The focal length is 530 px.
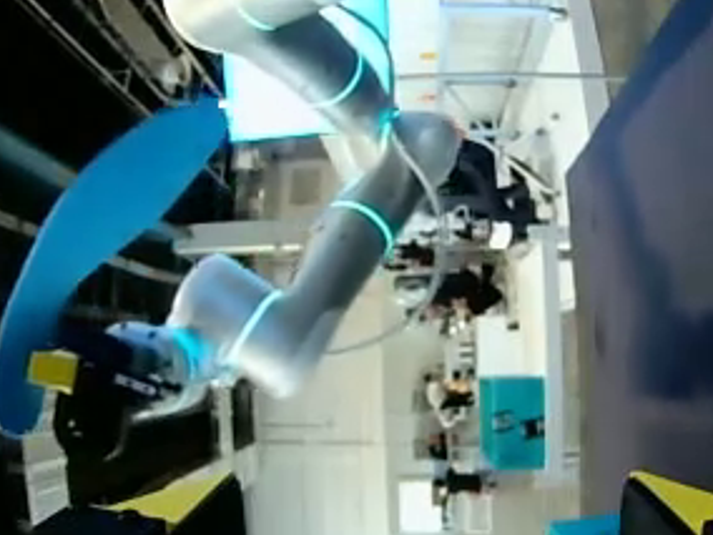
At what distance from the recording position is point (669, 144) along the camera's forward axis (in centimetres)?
55.6

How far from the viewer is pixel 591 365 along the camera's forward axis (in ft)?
2.943

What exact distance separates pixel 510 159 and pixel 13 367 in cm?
385.5

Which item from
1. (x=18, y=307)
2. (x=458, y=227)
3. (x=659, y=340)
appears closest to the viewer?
(x=18, y=307)

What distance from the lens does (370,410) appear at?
6.553 m

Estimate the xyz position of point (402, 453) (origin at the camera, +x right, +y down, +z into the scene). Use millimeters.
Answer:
(538, 2314, 6329)

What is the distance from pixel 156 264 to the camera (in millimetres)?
6497

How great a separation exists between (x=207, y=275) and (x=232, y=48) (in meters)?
0.266

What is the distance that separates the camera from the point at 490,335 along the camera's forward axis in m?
4.108

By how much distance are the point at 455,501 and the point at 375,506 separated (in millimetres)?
1055

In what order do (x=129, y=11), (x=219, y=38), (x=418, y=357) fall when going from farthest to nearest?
1. (x=418, y=357)
2. (x=129, y=11)
3. (x=219, y=38)

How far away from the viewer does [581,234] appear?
38.00 inches

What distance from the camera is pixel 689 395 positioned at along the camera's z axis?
0.507 meters

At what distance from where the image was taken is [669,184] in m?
0.562

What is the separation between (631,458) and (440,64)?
11.517ft

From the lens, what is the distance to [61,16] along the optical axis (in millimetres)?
3940

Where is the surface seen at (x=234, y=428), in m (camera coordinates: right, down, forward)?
(-1.701, 2.155, 6.892)

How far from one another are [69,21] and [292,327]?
4944mm

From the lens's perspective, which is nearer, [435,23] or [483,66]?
[435,23]

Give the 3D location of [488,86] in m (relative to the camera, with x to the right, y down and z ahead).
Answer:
(1.033, -1.474, 4.036)

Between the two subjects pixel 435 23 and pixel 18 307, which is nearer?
pixel 18 307

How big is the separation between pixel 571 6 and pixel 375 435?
17.686ft

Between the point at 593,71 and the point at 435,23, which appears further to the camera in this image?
the point at 435,23
